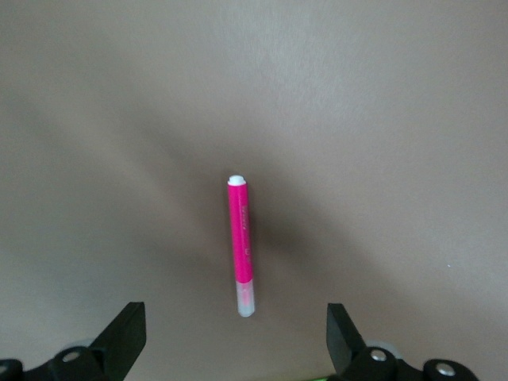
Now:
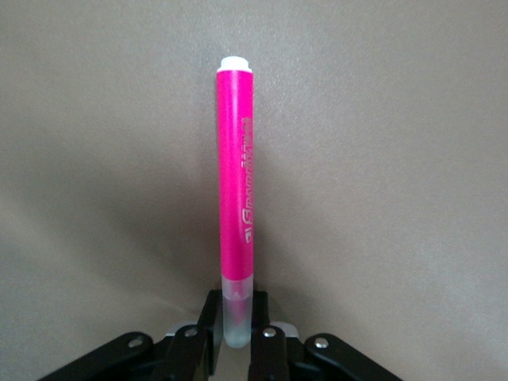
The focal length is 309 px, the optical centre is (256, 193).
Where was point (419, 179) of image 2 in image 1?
[348, 223]
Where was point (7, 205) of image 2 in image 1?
[142, 237]
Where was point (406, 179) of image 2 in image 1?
[340, 223]
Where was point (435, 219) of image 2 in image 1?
[359, 243]
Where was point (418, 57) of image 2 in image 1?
[342, 161]
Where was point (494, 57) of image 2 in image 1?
[386, 159]
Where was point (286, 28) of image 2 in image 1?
[270, 152]
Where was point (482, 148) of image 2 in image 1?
[384, 206]
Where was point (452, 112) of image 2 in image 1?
[364, 187]
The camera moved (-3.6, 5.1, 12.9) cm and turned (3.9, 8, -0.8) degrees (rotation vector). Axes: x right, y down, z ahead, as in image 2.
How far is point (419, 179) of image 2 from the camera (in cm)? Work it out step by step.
Match in image 1: (348, 223)
Lens distortion: small
Corrected for the turn = (348, 223) rotated by (-3.9, -8, 0.8) degrees = (303, 244)
Shift in x = 303 - 419 = -116 px
Pixels from centre = 303 - 256 = 47 px
Depth = (focal length * move right - pixels from centre * move ahead) / shift = (309 * (-3.6) - 47 * 12.9) / (-116) = (-1112.4 - 606.3) / (-116) = -1718.7 / (-116) = 14.8 cm
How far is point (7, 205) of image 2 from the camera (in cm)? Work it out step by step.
Match in image 1: (142, 237)
Lens distortion: small
Corrected for the turn = (142, 237) rotated by (-3.9, -8, 0.8) degrees = (87, 260)
Shift in x = 87 - 7 = 80 px
Pixels from centre = 87 - 256 = -169 px
Depth = (focal length * move right - pixels from centre * move ahead) / shift = (309 * (-3.6) - (-169) * 12.9) / 80 = (-1112.4 - (-2180.1)) / 80 = 1067.7 / 80 = 13.3 cm
